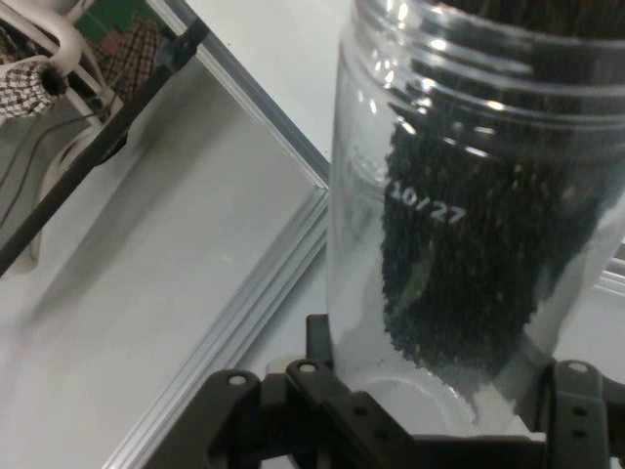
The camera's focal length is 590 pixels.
**Which is farther out, point (120,30) or point (165,392)?**
point (120,30)

**With point (320,122) as zero, what's the depth of point (10,433)?**
2.1 ft

**Who's closer to the camera, point (28,406) or point (146,21)?**
point (28,406)

**Estimate how far point (10,433) lies from point (146,21) in the physical scene.**
4.4 ft

**Could you tell me how far apart point (120,30) and point (112,430) really are?**
4.6 ft

